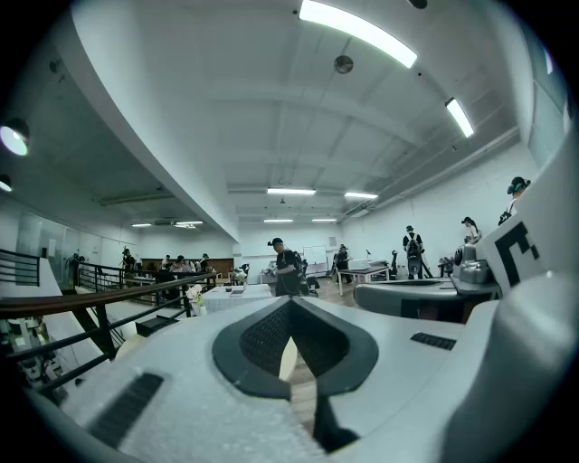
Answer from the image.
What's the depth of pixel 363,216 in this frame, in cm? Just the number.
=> 610.8
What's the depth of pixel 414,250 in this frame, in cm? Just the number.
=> 266.2
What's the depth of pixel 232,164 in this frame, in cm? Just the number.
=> 306.0
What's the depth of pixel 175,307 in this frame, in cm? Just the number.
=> 222.4
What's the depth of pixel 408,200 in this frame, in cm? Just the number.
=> 391.6
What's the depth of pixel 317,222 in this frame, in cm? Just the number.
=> 670.0
